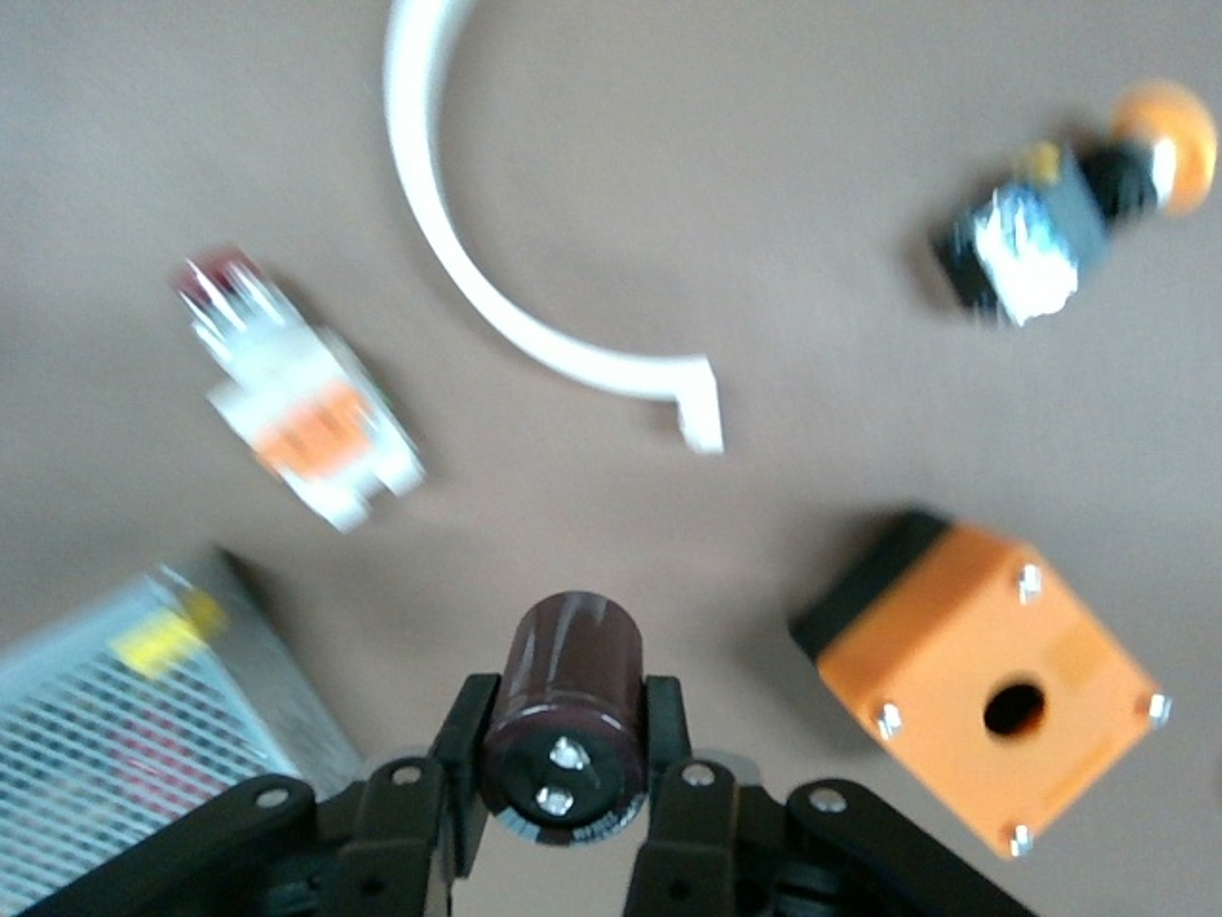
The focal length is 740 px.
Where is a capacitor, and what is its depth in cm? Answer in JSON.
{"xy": [562, 765], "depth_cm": 12.7}
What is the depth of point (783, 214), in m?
0.248
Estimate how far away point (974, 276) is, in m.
0.245
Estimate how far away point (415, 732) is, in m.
0.268
